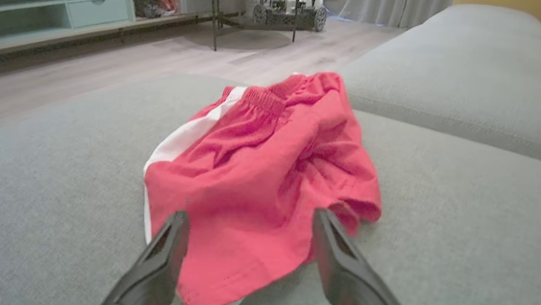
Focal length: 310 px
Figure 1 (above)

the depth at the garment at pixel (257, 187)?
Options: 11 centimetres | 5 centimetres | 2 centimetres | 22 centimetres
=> 22 centimetres
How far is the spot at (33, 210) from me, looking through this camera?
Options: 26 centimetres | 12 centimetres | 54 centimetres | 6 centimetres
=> 26 centimetres
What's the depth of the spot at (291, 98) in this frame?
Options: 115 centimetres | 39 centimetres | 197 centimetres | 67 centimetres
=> 39 centimetres
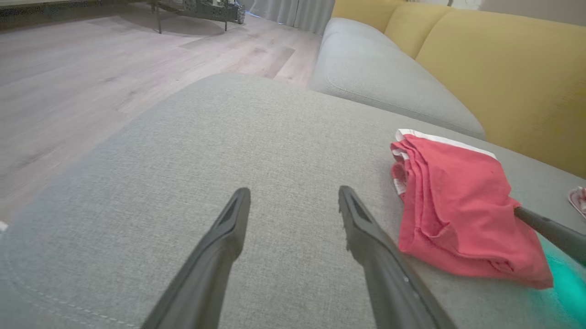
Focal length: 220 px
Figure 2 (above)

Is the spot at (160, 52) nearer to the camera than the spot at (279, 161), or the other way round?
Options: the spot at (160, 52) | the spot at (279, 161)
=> the spot at (279, 161)
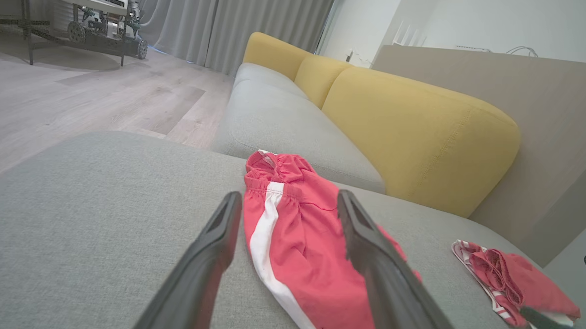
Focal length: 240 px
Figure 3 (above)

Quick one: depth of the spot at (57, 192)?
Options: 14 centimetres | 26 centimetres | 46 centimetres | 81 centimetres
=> 26 centimetres
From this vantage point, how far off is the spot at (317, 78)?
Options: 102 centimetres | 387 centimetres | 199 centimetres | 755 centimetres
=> 199 centimetres
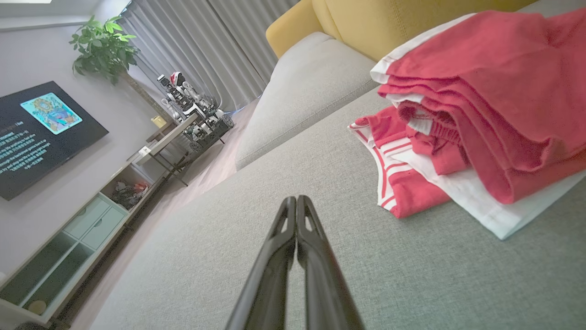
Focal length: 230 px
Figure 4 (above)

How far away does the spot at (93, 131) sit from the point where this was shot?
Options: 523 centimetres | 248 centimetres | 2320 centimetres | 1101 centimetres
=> 248 centimetres
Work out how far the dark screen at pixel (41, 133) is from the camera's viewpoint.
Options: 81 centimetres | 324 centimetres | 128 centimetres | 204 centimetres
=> 204 centimetres
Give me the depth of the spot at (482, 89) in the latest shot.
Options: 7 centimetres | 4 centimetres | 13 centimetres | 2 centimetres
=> 13 centimetres
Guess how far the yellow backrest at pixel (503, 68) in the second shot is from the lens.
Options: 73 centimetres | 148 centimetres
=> 73 centimetres
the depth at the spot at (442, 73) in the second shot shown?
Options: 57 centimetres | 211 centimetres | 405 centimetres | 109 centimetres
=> 109 centimetres
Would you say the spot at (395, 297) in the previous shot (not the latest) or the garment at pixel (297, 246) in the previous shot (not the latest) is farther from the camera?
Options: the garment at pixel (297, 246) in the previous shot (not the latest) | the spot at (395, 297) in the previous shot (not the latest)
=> the garment at pixel (297, 246) in the previous shot (not the latest)
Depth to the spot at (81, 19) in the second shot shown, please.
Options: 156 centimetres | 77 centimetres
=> 156 centimetres
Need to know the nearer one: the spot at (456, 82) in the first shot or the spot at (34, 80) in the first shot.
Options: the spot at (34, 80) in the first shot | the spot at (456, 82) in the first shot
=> the spot at (456, 82) in the first shot
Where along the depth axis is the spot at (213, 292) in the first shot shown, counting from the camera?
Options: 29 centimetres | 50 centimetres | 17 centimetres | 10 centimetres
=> 17 centimetres
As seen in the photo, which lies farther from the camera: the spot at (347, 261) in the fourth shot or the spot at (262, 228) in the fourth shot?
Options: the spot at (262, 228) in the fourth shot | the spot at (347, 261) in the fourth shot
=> the spot at (262, 228) in the fourth shot
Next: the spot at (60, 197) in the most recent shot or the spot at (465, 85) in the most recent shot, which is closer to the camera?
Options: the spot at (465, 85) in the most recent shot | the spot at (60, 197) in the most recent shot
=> the spot at (465, 85) in the most recent shot
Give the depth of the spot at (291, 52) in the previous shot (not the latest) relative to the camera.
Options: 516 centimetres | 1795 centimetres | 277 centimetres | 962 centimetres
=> 277 centimetres
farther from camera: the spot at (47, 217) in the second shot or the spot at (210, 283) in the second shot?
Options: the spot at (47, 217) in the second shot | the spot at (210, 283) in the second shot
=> the spot at (47, 217) in the second shot
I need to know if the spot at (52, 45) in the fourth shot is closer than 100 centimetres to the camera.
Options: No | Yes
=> No
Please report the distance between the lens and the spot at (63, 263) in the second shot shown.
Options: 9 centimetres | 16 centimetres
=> 16 centimetres
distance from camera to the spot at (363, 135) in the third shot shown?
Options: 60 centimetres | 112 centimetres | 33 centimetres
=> 112 centimetres
